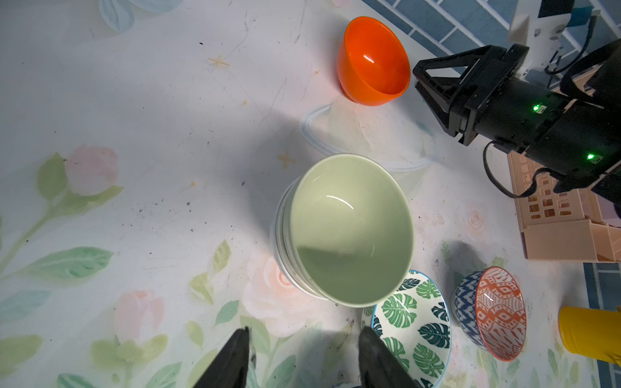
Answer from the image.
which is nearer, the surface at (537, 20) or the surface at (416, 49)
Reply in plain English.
I'd say the surface at (537, 20).
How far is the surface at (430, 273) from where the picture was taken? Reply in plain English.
Somewhere near 34.2 cm.
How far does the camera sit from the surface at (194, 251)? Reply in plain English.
Somewhere near 22.0 cm.
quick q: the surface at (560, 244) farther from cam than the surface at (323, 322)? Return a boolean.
true
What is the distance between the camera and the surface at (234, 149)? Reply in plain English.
Looks like 25.2 cm.
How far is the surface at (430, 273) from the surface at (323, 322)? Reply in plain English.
They're about 19.6 cm apart.
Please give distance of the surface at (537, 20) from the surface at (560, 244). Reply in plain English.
Looks like 40.8 cm.
